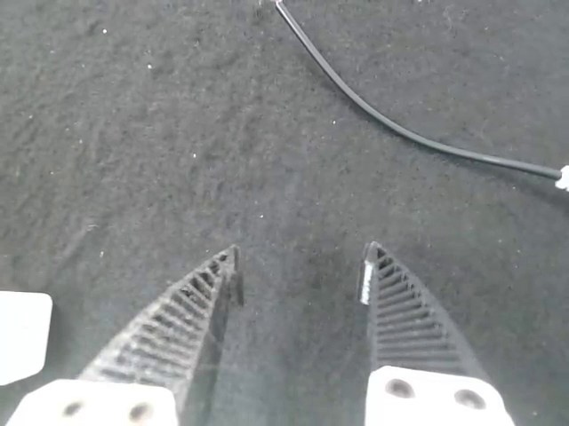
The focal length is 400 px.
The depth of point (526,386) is 13.7 centimetres.
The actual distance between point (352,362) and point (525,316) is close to 6.3 centimetres.
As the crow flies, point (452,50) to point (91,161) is 15.6 centimetres.
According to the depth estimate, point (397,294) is 10.4 centimetres from the camera.
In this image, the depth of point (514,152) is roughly 15.6 centimetres.
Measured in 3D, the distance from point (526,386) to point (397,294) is 7.4 centimetres.
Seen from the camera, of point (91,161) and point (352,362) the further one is point (91,161).
